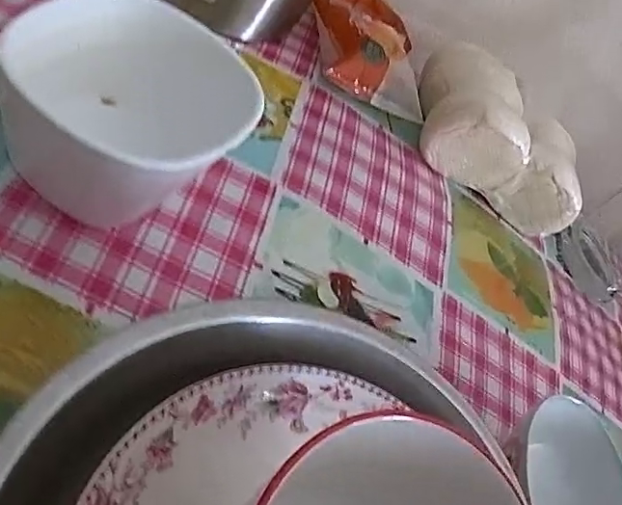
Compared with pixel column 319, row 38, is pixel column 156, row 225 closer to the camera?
Yes
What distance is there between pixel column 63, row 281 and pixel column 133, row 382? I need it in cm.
Approximately 9.2 cm
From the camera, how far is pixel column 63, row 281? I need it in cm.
Approximately 23.4 cm
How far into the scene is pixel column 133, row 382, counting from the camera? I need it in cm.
Approximately 16.3 cm
